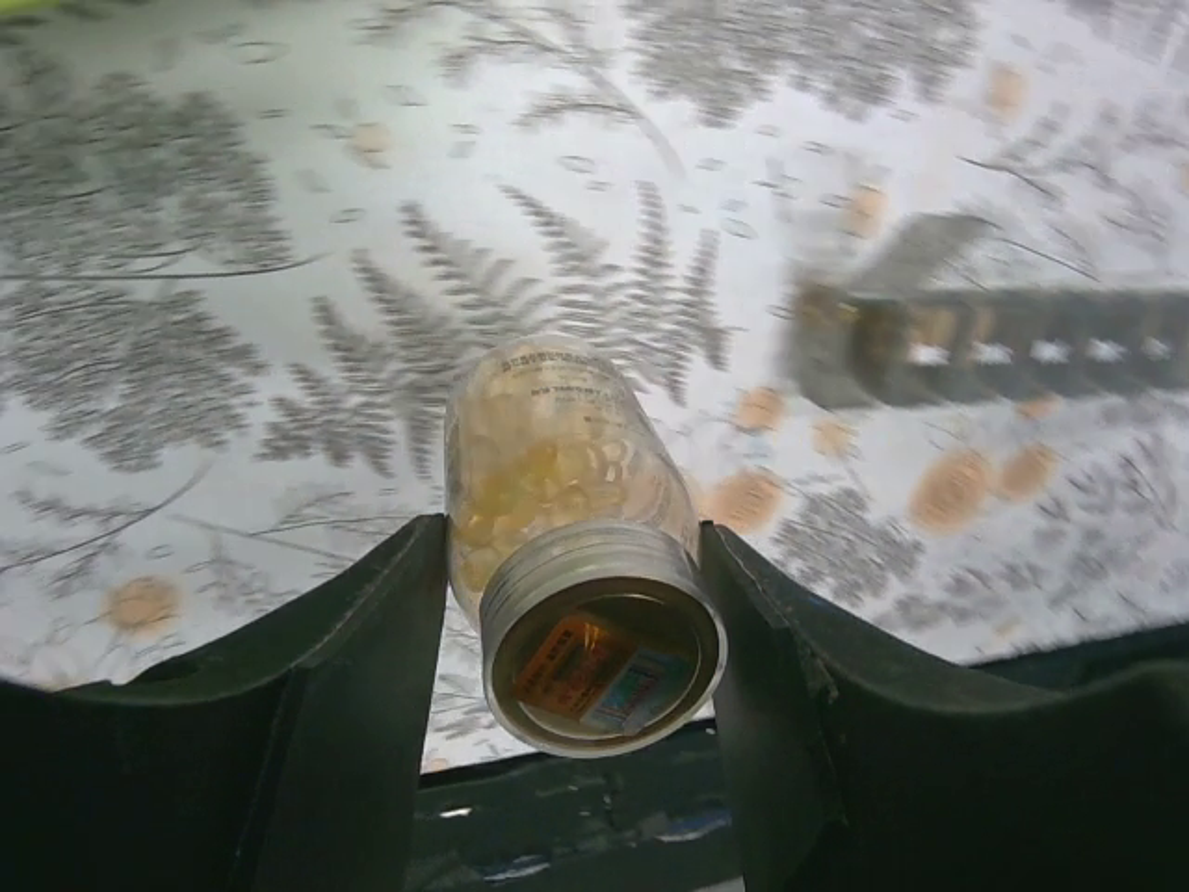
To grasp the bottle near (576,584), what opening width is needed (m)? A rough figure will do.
0.05
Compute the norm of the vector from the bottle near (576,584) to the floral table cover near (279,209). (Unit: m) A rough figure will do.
0.15
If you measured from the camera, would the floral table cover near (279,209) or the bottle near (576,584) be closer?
bottle
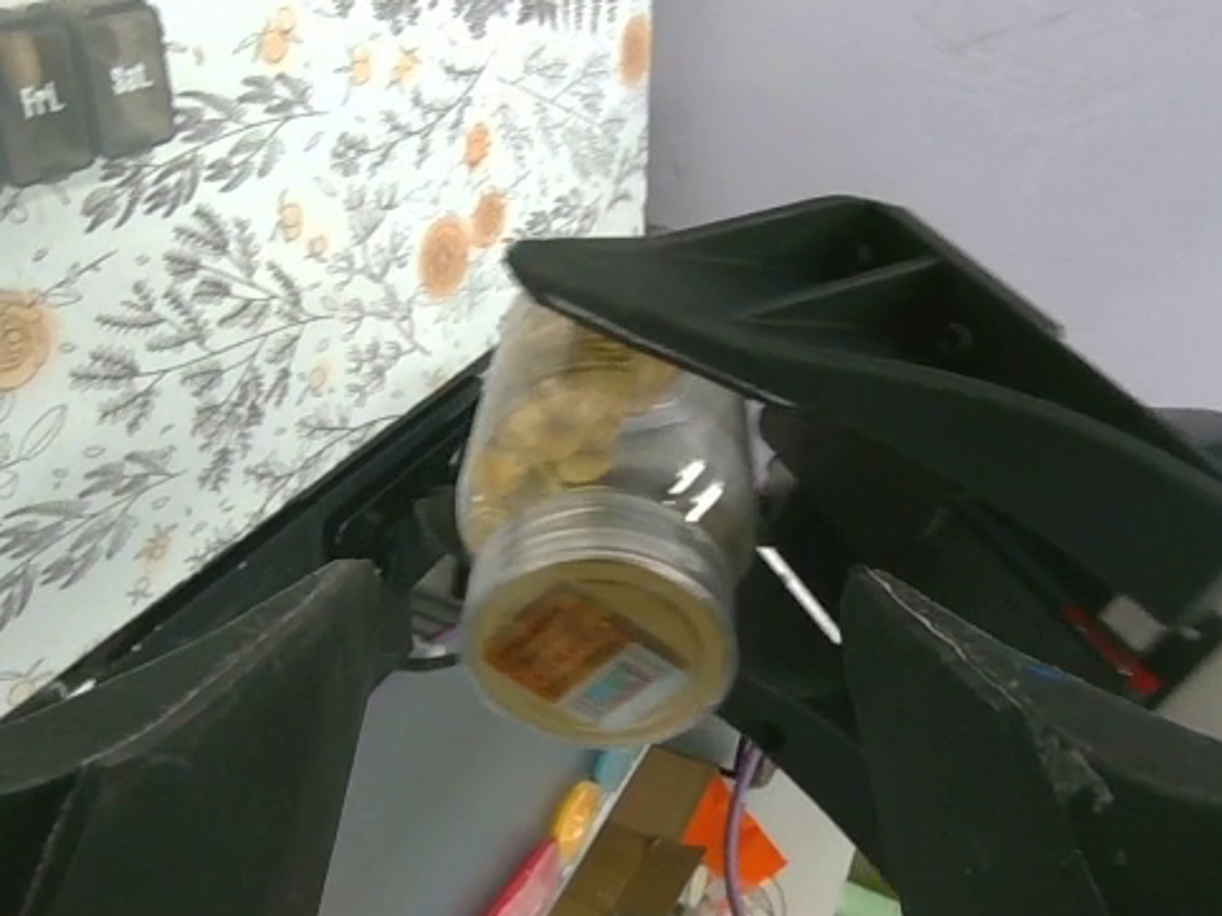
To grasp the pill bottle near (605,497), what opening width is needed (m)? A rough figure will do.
0.05
